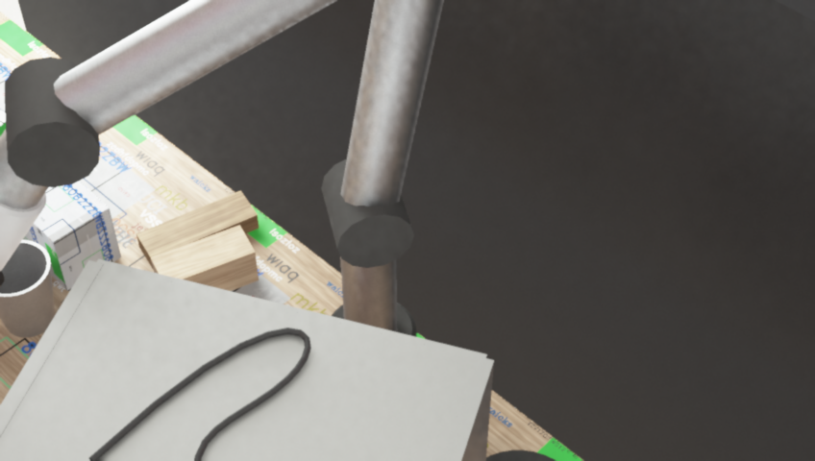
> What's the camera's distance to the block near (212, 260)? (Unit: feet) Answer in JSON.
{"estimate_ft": 4.3}
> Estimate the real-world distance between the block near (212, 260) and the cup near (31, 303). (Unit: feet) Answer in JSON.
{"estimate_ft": 0.6}
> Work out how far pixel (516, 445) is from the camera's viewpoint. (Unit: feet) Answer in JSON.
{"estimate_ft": 4.0}
